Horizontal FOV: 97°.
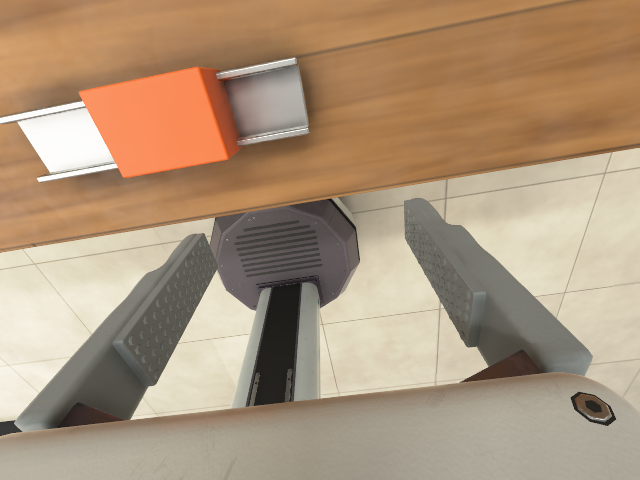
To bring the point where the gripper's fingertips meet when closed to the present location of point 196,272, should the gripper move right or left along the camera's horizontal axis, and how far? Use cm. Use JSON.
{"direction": "left", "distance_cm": 5.0}

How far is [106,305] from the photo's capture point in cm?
138.0

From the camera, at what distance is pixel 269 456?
39 mm

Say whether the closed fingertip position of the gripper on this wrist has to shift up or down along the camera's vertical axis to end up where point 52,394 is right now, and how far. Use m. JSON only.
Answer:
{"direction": "down", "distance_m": 0.041}

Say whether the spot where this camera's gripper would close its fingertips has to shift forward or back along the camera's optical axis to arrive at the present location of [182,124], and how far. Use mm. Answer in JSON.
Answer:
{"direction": "forward", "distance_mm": 63}

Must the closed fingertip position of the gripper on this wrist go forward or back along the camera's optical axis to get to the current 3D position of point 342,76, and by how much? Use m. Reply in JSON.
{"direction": "forward", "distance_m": 0.108}

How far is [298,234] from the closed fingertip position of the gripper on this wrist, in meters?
0.767

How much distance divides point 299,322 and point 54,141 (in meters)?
0.680

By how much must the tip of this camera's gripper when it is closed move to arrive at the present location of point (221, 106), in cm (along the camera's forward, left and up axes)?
(7.8, 7.1, 10.4)

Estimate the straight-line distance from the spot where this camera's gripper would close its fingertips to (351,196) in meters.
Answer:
0.993

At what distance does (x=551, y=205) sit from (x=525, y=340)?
4.638ft

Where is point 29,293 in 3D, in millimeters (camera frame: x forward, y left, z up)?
(1338, 1381, -254)

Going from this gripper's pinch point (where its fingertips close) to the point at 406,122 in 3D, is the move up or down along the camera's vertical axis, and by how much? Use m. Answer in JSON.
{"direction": "up", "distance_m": 0.112}

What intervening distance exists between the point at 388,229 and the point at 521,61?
953 millimetres

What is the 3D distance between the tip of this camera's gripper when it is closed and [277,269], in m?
0.850

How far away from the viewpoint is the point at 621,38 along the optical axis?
24.2 cm

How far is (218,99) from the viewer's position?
0.219 m

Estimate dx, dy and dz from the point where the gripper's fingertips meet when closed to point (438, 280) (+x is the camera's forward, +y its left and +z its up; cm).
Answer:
(-4.4, -5.0, -1.7)

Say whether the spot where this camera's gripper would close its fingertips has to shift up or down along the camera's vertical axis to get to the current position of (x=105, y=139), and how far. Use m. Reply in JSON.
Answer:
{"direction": "up", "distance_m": 0.074}

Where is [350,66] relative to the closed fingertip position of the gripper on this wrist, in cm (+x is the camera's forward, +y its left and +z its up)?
(10.4, -3.5, 15.2)
